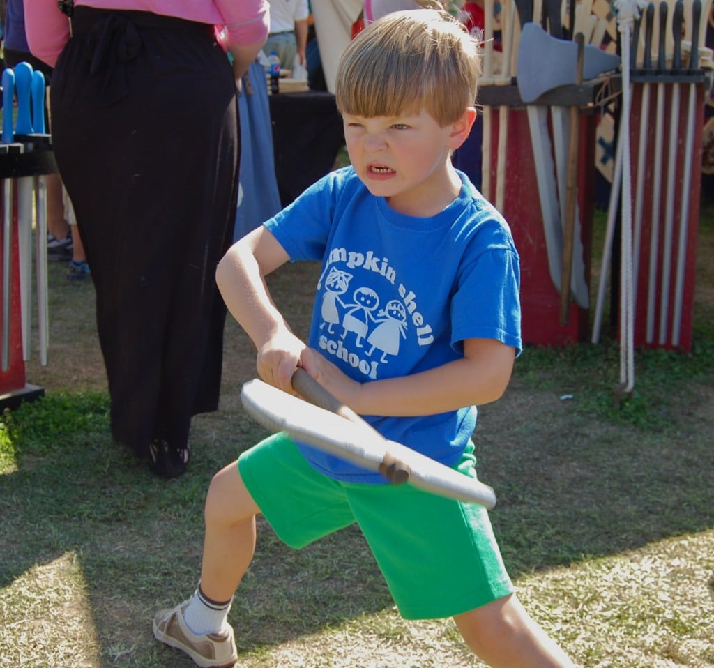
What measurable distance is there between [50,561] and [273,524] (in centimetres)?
111

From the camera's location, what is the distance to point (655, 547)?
117 inches

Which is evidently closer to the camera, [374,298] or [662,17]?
[374,298]

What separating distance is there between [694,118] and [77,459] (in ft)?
9.79

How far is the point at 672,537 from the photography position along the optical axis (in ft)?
9.89

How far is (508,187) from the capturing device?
15.2ft

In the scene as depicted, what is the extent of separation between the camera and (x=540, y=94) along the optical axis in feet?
14.2

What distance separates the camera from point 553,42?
13.9ft

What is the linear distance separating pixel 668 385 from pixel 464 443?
262 cm

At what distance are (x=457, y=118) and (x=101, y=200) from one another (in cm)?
168

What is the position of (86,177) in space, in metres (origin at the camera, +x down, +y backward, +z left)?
(-0.49, -3.10, 0.85)

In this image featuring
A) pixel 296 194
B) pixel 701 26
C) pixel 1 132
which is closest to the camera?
pixel 1 132

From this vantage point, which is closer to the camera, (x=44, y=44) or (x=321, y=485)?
(x=321, y=485)

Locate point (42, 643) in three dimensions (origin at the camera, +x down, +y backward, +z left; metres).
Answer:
(0.77, -2.47, 0.78)

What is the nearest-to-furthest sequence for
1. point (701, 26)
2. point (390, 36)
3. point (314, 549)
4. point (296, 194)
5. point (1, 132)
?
point (390, 36) < point (314, 549) < point (1, 132) < point (701, 26) < point (296, 194)

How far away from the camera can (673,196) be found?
14.6 ft

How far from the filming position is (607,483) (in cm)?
338

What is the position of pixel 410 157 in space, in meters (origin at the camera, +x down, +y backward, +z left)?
(-0.30, -1.69, -0.09)

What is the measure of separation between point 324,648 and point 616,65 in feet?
10.1

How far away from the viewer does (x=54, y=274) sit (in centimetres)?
603

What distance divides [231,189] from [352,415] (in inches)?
72.8

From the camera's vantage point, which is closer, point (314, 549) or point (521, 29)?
point (314, 549)

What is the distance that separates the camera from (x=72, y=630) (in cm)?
252
